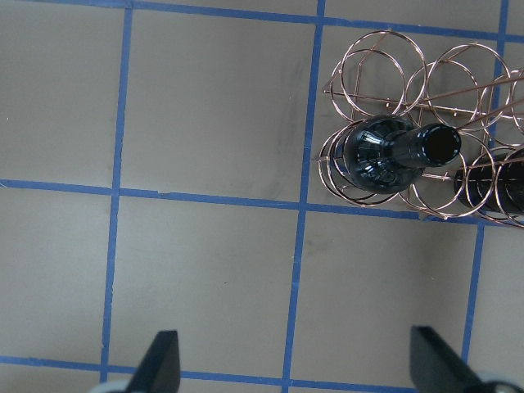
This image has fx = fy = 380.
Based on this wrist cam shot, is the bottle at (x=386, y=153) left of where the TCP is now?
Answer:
no
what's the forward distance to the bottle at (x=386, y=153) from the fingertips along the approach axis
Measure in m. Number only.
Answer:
0.157
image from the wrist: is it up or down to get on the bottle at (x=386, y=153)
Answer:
up
